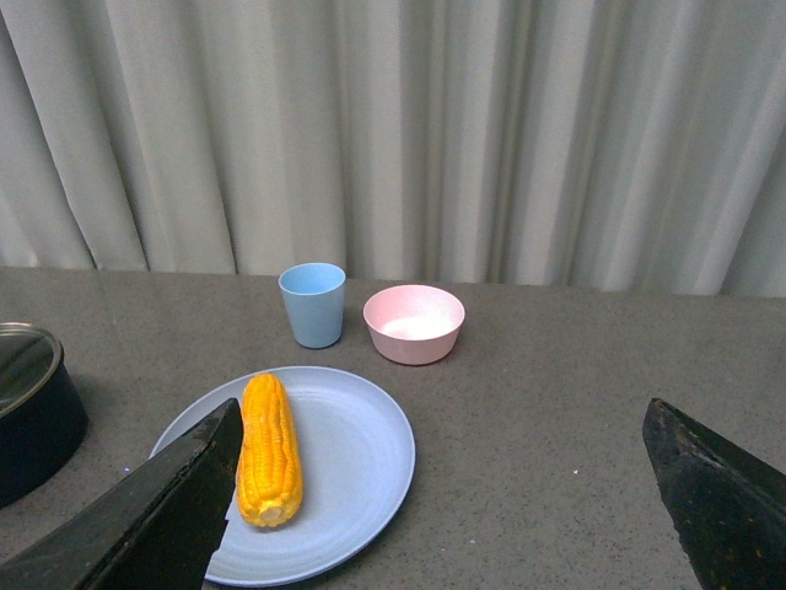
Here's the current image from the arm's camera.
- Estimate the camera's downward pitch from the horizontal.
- 30°.
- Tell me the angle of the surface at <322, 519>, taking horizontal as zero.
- 1°.
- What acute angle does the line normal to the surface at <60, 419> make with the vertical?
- 88°.
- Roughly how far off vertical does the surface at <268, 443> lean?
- 82°.
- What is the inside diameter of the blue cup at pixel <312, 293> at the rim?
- 74 millimetres.
